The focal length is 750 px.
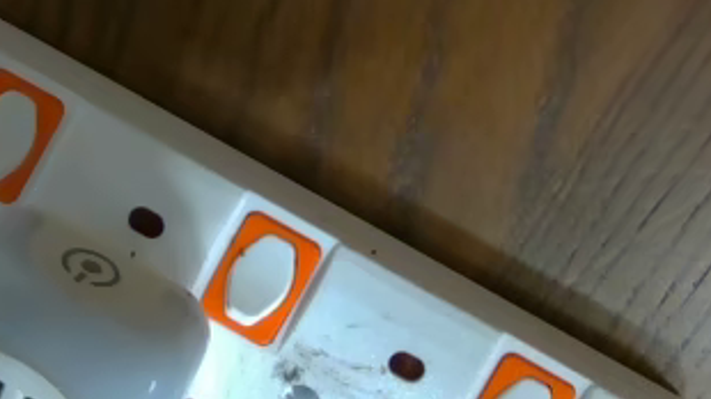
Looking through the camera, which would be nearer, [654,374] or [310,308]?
[310,308]

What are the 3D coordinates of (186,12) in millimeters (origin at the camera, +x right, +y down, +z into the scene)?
(-33, -37, 145)

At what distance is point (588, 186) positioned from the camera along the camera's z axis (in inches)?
5.84

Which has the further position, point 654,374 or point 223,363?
point 654,374

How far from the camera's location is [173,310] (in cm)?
11.6

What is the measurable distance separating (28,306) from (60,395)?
0.045 ft

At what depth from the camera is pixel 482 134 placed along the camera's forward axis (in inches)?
5.79

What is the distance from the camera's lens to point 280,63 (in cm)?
14.7

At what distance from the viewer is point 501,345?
13.9 cm

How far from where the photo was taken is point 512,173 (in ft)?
0.489

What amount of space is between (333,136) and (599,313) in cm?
6.6

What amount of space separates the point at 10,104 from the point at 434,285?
8.6 centimetres

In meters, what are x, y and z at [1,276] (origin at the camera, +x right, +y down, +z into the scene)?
(-0.053, 0.011, 0.107)

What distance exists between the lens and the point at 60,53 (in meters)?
0.146

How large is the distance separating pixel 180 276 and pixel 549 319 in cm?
7.7

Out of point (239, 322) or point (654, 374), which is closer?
point (239, 322)

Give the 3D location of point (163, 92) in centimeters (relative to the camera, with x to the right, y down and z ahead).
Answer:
(-3.9, -2.2, 15.1)

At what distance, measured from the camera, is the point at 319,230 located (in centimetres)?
13.8

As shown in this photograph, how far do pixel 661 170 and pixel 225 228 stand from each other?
83mm

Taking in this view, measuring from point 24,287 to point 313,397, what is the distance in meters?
0.057

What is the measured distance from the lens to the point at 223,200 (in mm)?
135
